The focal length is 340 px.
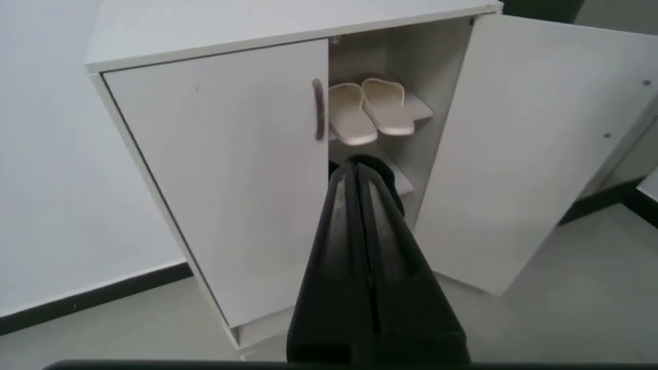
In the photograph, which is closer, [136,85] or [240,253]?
[136,85]

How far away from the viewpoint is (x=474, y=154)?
59.2cm

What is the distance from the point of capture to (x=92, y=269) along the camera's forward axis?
83.3 centimetres

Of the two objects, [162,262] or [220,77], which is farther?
[162,262]

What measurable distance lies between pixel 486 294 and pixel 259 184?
2.568 feet

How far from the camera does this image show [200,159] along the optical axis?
1.387 feet

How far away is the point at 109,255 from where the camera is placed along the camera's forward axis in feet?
2.71

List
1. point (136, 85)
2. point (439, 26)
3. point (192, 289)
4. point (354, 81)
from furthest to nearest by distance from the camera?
point (192, 289) > point (354, 81) > point (439, 26) > point (136, 85)

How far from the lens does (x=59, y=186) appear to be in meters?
0.67

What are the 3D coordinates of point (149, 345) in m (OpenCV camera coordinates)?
(-0.443, 0.399, 0.841)

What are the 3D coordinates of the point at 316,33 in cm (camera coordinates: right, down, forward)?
(-1.3, -16.9, 37.6)

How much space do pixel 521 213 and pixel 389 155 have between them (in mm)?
322

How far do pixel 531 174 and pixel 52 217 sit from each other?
934 millimetres

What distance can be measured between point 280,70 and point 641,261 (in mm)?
1259

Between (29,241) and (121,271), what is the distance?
0.21 m

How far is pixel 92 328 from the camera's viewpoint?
868 millimetres

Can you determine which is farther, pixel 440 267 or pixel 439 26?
pixel 440 267

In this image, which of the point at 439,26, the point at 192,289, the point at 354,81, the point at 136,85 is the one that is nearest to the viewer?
the point at 136,85

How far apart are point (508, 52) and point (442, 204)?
31.2 cm

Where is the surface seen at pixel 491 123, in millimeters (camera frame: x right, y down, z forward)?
(264, -100, 545)

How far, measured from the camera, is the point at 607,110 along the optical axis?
1.538ft

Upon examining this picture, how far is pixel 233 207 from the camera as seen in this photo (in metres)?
0.50

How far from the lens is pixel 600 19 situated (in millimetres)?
550
